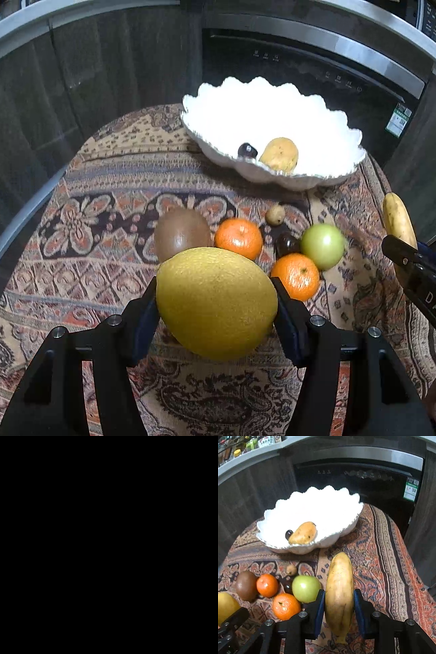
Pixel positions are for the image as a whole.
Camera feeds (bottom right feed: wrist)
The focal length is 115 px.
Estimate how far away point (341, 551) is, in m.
0.249
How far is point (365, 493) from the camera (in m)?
0.397
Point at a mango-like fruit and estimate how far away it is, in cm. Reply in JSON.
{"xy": [303, 532], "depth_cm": 23.8}
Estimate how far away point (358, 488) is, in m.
0.391
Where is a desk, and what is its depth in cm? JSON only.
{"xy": [390, 564], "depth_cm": 21.9}
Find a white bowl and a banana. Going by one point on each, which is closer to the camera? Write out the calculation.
White bowl: at (345, 530), depth: about 21.8 cm
Banana: at (340, 596), depth: about 10.3 cm
Compare the depths: 10.3 < 21.8
Closer to the camera: banana
